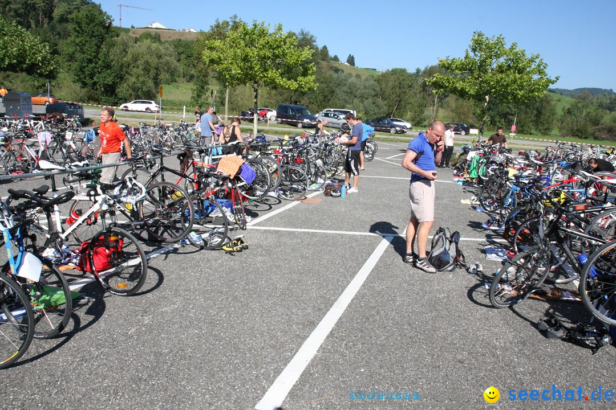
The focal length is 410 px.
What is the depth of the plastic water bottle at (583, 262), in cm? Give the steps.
Endpoints: (579, 254), (593, 277)
Physical size ≈ 30.3 cm
Size in the image = √((593 − 579)² + (277 − 254)²) = 27 px
Distance = focal length × physical size / size in the image = 410 × 30.3 / 27 = 460.1 cm
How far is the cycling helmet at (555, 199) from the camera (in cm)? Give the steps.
Endpoints: (542, 198), (566, 198)
Physical size ≈ 35.5 cm
Size in the image = 566 − 542 = 24 px
Distance = focal length × physical size / size in the image = 410 × 35.5 / 24 = 606.5 cm
